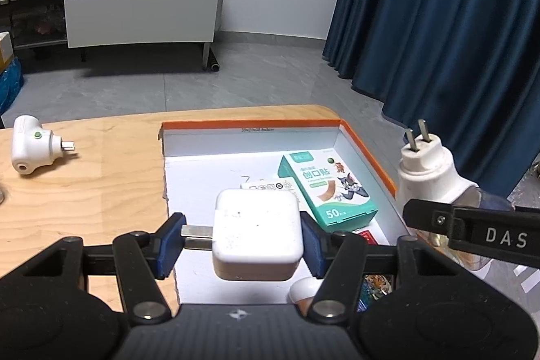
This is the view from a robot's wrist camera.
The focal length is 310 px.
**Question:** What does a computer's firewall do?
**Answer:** Blocks unwanted network traffic

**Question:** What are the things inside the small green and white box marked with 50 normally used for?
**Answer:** Covering small cuts

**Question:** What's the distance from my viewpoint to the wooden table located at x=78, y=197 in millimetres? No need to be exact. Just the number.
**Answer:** 285

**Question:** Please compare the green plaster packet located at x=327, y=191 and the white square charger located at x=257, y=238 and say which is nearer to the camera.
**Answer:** white square charger

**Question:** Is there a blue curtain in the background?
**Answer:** Yes, a dark blue curtain hangs at the upper right.

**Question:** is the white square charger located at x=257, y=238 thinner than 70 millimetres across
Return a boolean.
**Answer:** True

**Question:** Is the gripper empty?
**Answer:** No, it is holding a white block with metal prongs.

